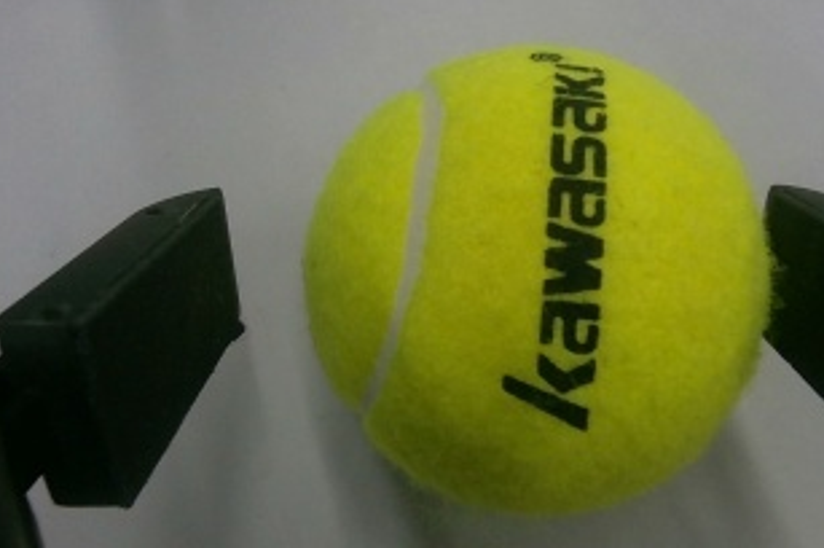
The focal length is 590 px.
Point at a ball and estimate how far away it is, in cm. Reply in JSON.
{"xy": [538, 278], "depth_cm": 6.1}
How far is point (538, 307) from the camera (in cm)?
6.1
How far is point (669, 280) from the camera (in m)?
0.062
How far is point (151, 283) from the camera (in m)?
0.071
